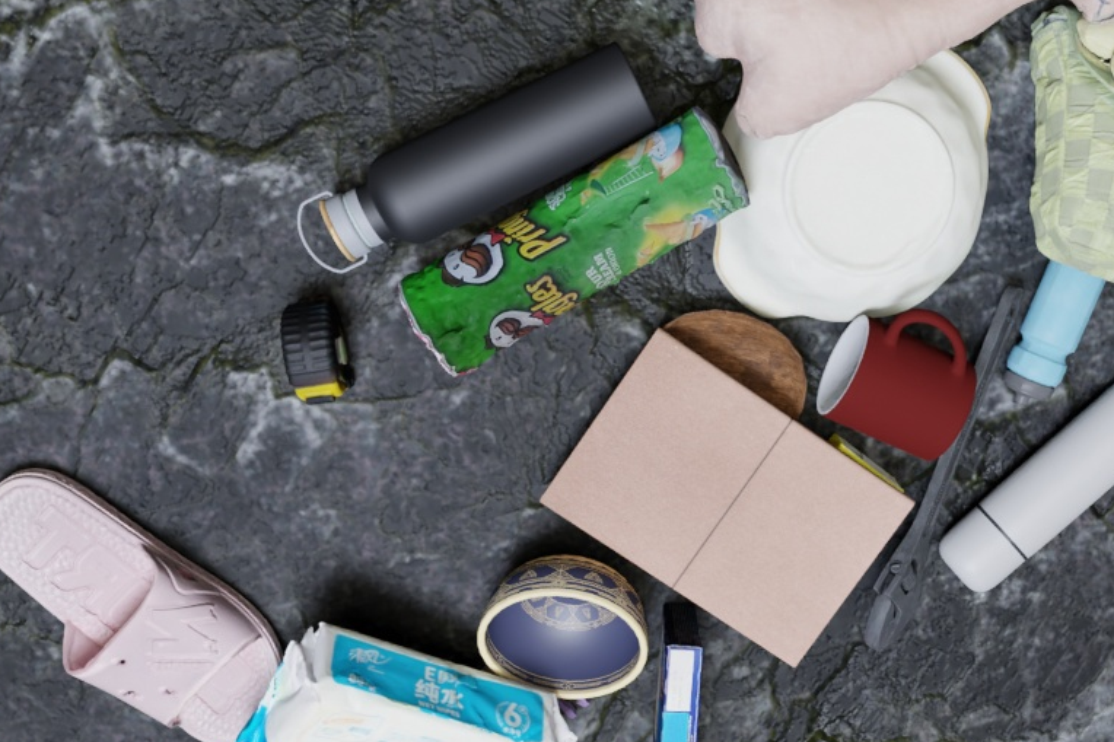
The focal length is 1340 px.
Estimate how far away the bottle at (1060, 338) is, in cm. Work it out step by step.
Opposite edges: (1077, 269), (1023, 395)
Actual size across the view ≈ 9.4 cm
Apparent size = √((1077 - 1023)² + (395 - 269)²) = 137 px
Depth = focal length · actual size / apparent size = 1340 · 9.4 / 137 = 91.9 cm
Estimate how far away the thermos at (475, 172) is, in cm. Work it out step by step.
Opposite edges: (304, 249), (638, 86)
Actual size across the view ≈ 23.3 cm
Apparent size = √((638 - 304)² + (249 - 86)²) = 372 px
Depth = focal length · actual size / apparent size = 1340 · 23.3 / 372 = 83.9 cm
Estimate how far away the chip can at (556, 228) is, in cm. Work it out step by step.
Opposite edges: (417, 336), (729, 153)
Actual size across the view ≈ 22.7 cm
Apparent size = √((729 - 417)² + (336 - 153)²) = 362 px
Depth = focal length · actual size / apparent size = 1340 · 22.7 / 362 = 84.0 cm
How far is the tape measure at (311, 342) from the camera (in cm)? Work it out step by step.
Opposite edges: (304, 297), (324, 401)
Actual size across the view ≈ 6.8 cm
Apparent size = √((324 - 304)² + (401 - 297)²) = 106 px
Depth = focal length · actual size / apparent size = 1340 · 6.8 / 106 = 86.0 cm
